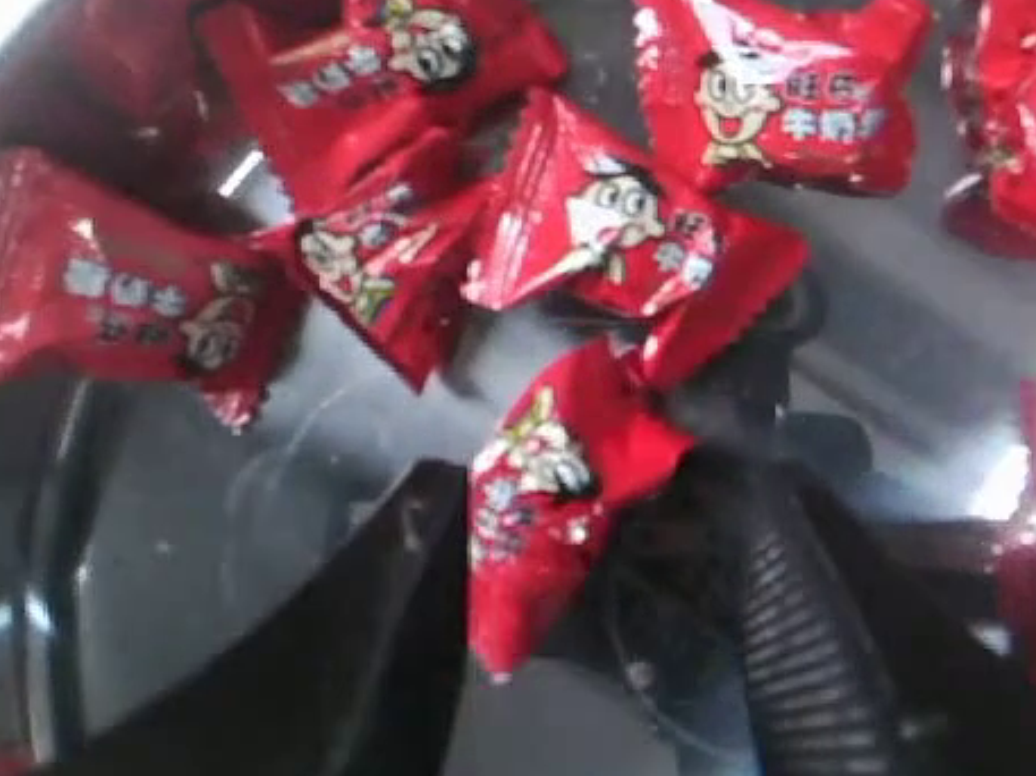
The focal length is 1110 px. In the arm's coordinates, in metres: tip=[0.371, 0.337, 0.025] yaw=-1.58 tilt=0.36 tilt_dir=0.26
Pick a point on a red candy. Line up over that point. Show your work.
Red candy: at (73, 277)
Spot straight below the gripper: (625, 501)
Gap right in the picture ≈ -0.068 m
Gap up in the picture ≈ 0.026 m
Picture right, in the arm's axes = (cos(yaw), sin(yaw)) = (cos(-1.58), sin(-1.58)) = (-0.009, -1.000)
Picture up, in the arm's axes = (-sin(yaw), cos(yaw)) = (1.000, -0.009)
Move = gap right × picture right + gap up × picture up = -0.068 × (-0.009, -1.000) + 0.026 × (1.000, -0.009) = (0.027, 0.068) m
Target = tip + move = (0.371, 0.337) + (0.027, 0.068) = (0.398, 0.405) m
Length of the move = √(0.027² + 0.068²) = 0.073 m
Lined up already (within 0.02 m)? 0.073 ≥ 0.02, so no
